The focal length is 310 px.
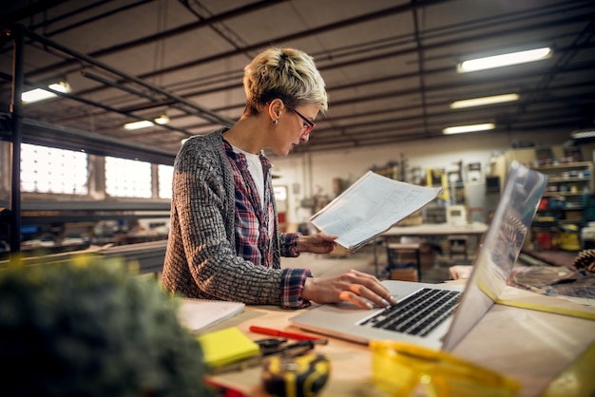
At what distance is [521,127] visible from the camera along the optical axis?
9852 mm

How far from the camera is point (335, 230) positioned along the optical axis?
3.67ft

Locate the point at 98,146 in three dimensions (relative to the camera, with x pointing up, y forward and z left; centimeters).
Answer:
(32, 193, 123)

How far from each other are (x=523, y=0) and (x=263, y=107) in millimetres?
4849

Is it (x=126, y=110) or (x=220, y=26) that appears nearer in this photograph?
(x=126, y=110)

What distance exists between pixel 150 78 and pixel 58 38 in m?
1.50

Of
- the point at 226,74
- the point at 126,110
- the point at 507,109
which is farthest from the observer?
the point at 507,109

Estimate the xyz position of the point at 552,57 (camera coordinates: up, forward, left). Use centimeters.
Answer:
(252, 556, -456)

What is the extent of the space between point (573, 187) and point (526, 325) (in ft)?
30.3

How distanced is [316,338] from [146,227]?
12382mm

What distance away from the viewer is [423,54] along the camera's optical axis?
5.46m

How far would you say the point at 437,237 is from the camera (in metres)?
8.22

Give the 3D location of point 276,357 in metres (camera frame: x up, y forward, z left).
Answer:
(-0.24, 0.46, 0.03)

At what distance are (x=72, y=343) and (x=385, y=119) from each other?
9.44m

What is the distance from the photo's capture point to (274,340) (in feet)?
1.75

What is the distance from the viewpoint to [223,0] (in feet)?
12.8

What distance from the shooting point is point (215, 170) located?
3.19 feet

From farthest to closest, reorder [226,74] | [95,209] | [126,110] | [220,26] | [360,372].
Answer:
[226,74] > [220,26] > [126,110] > [95,209] > [360,372]

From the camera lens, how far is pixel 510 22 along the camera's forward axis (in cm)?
460

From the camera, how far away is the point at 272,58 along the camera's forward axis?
44.9 inches

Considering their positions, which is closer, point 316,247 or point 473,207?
point 316,247

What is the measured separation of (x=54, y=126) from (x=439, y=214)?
9116 millimetres

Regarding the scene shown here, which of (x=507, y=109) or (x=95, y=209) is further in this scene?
(x=507, y=109)
